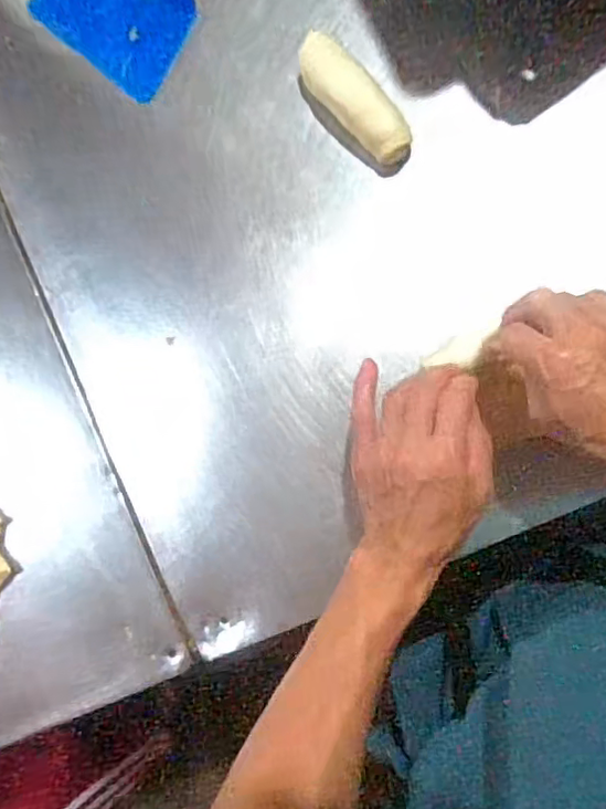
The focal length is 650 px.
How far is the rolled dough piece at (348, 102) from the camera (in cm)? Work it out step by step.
Edges: (301, 44), (407, 158)
Real span: about 11.6 cm
Span in the image = sqrt((407 - 301)^2 + (158 - 44)^2) = 156 px
Distance = focal length * real span / span in the image = 650 * 11.6 / 156 = 48.3 cm
